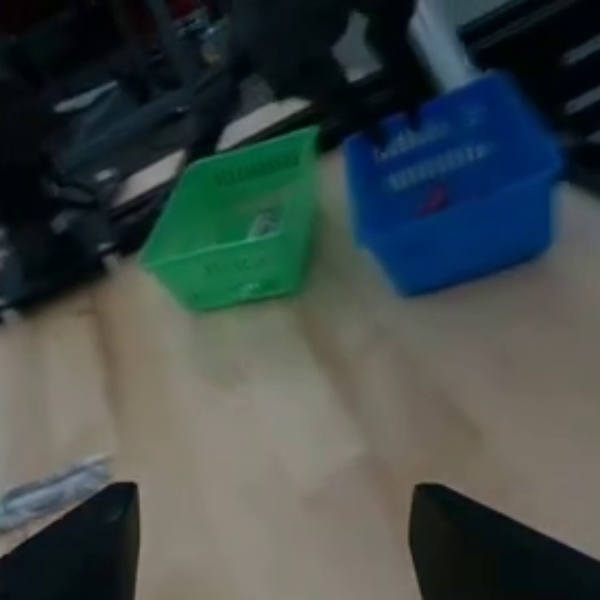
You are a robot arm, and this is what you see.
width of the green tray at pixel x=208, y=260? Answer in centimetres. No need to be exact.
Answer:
12 centimetres
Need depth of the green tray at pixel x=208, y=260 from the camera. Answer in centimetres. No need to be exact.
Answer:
49 centimetres
